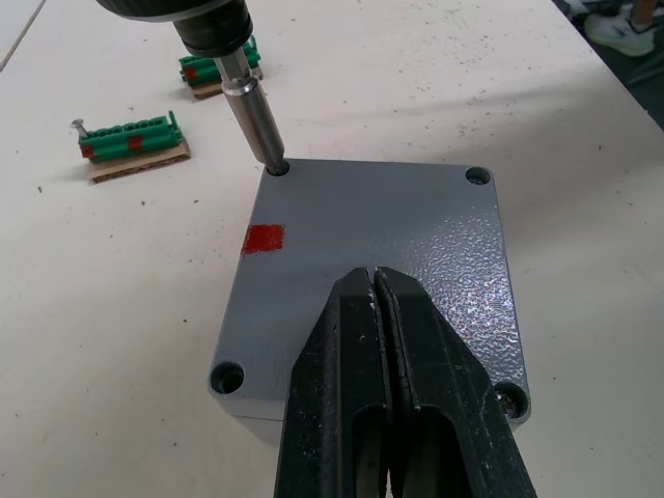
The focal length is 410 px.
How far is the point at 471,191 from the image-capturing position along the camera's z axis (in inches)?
4.68

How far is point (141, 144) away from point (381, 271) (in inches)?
6.43

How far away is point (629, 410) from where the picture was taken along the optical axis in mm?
136

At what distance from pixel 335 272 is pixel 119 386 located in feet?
0.331

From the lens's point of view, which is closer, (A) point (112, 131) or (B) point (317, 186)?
(B) point (317, 186)

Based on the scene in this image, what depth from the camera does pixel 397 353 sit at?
0.222ft

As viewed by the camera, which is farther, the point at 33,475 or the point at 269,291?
the point at 33,475

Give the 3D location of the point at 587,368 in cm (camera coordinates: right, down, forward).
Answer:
(9.2, 4.3, 14.4)

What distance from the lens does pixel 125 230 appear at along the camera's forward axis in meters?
0.189

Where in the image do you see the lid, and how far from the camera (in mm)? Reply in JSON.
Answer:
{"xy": [385, 227], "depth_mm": 112}

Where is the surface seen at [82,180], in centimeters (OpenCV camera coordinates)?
(-12.9, -3.5, 20.9)

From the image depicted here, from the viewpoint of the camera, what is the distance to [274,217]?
118 millimetres

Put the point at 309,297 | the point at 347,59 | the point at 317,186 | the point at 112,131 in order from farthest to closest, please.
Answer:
the point at 347,59
the point at 112,131
the point at 317,186
the point at 309,297

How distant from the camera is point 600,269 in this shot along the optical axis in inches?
6.59

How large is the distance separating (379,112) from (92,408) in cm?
19.5

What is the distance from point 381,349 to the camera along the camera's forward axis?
0.232ft

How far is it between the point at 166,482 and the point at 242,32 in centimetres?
13.4

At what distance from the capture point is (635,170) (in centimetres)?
19.9
